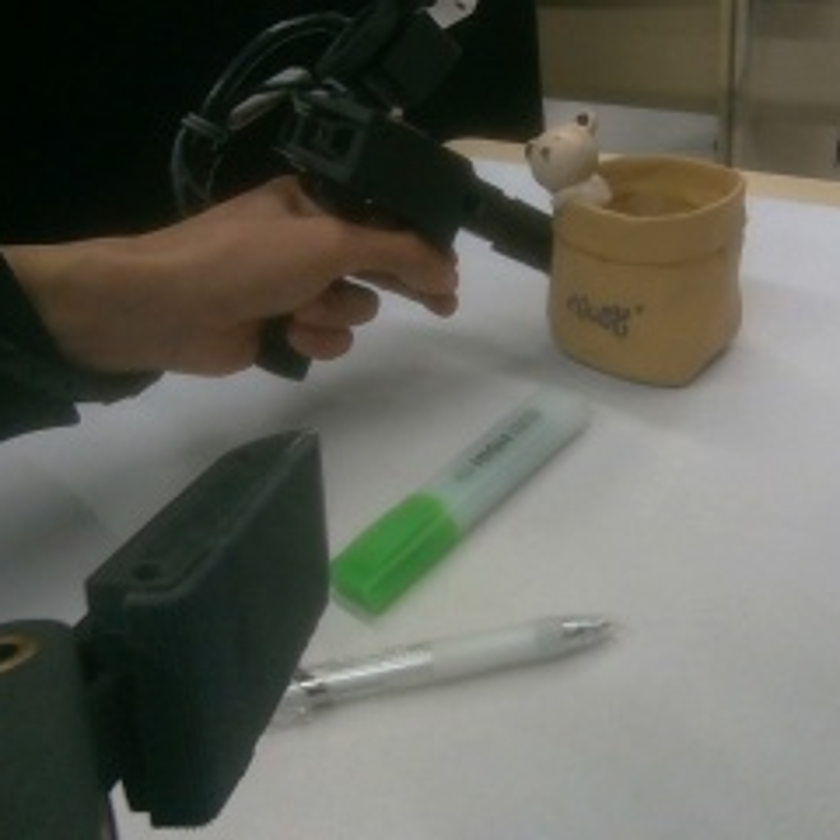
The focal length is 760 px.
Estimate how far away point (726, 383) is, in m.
0.32
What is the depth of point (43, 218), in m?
0.97
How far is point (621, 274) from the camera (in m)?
0.30
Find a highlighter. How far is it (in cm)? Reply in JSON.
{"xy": [421, 530], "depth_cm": 25.2}
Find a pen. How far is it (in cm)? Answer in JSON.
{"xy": [425, 663], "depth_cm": 21.6}
